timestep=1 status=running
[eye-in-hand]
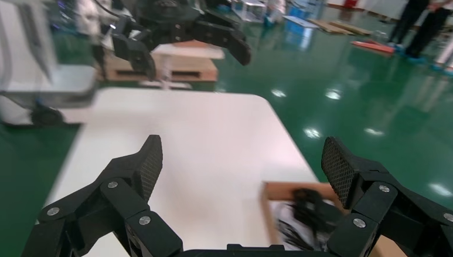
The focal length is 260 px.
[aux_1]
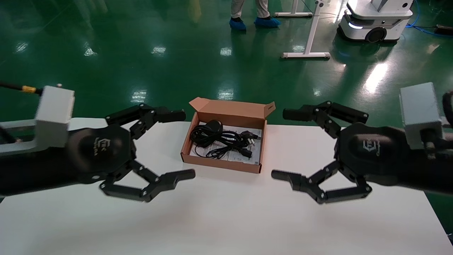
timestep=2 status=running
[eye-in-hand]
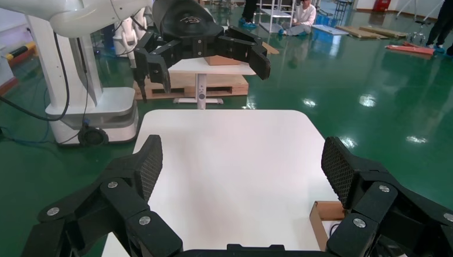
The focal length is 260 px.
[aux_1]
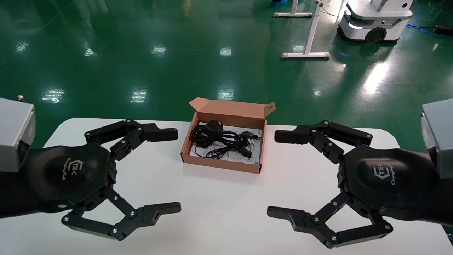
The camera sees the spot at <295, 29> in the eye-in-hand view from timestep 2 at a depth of 433 cm.
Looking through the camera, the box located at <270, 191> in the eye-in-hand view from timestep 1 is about 53 cm away.
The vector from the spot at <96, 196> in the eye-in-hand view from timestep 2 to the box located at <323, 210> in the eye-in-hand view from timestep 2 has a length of 50 cm.
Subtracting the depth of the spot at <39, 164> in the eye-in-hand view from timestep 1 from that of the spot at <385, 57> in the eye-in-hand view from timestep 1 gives 229 cm.
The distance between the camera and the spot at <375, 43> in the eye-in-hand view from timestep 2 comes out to 407 cm.
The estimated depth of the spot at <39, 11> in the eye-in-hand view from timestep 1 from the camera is 134 cm.
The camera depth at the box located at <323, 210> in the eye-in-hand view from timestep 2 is 51 cm.
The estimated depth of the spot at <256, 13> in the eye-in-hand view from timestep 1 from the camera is 435 cm.
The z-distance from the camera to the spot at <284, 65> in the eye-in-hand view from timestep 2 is 325 cm.
